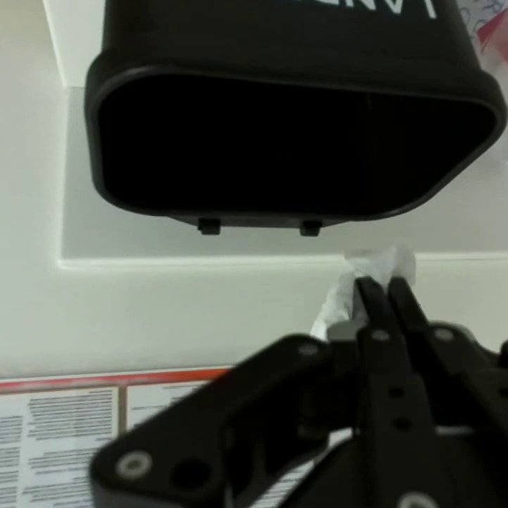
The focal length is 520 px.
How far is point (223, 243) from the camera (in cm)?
40.0
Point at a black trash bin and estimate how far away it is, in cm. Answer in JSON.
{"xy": [281, 42], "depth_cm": 20.4}
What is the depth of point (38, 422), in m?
0.344
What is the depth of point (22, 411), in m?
0.344
